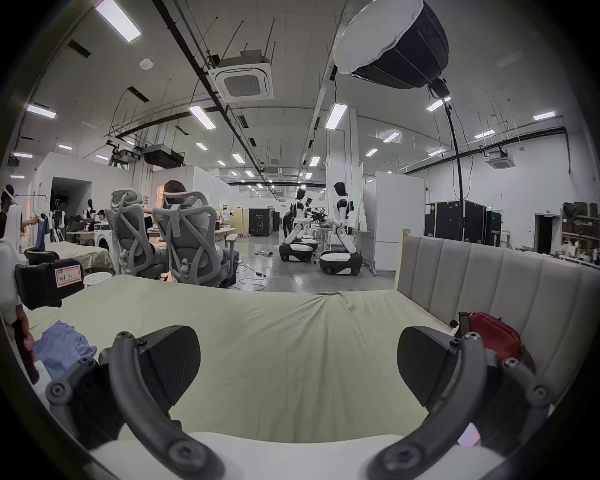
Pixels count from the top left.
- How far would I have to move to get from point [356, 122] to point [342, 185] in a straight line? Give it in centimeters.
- The 3D distance between point [356, 122] and point [342, 185] comes to 429.8 centimeters.
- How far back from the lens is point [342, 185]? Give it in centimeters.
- From the viewpoint of this photo, point [342, 185] is 282.0 centimeters away.
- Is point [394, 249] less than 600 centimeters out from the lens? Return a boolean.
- True
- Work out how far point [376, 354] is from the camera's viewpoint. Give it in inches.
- The depth of point [376, 354] is 17.7 inches.
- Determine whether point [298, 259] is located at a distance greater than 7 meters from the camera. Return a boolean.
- False
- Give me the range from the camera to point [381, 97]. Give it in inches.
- Relative to the camera, point [381, 97] sits at a depth of 152.5 inches.
